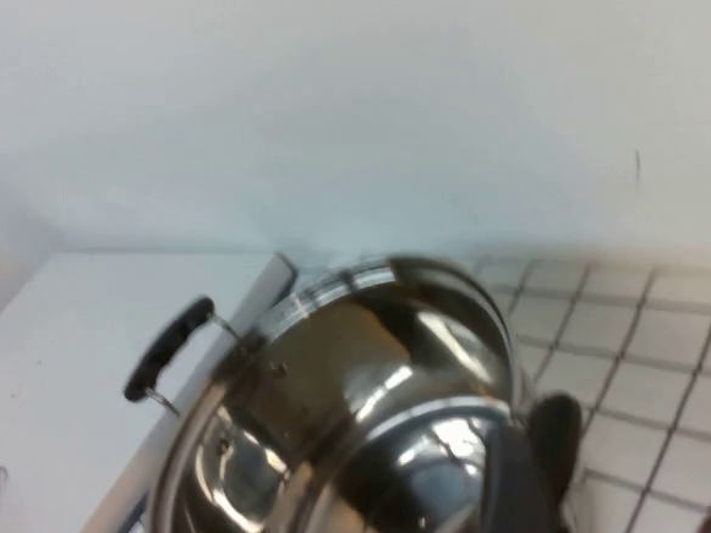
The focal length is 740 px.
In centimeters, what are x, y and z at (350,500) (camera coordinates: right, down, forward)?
(-0.3, 16.0, 50.6)

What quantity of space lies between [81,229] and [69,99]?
38.1cm

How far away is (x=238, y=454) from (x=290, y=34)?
285 mm

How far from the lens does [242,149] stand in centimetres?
68.3

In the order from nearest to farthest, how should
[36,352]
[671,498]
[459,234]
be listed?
1. [671,498]
2. [459,234]
3. [36,352]

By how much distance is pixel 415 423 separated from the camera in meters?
0.518

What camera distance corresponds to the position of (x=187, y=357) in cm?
79.8

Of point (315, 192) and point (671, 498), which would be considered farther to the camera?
point (315, 192)

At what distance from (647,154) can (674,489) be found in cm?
19.1

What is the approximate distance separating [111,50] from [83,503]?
42.4 centimetres

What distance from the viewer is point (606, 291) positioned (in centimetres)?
52.8

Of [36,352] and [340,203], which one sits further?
[36,352]

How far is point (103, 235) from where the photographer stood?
1.096 metres

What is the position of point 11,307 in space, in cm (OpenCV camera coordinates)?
(-55.1, 6.6, 120.2)

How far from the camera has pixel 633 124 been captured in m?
0.429

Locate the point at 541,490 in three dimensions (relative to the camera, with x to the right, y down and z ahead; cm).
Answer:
(2.3, 2.8, 9.3)

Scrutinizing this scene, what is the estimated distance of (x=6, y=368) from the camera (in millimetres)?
1047

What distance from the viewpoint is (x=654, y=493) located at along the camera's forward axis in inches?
16.16

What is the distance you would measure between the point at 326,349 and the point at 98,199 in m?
0.598

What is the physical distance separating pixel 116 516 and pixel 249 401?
31.4 centimetres

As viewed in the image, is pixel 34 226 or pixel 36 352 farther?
pixel 34 226

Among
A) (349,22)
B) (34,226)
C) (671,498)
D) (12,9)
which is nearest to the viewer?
(671,498)

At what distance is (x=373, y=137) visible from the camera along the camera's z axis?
1.852 ft
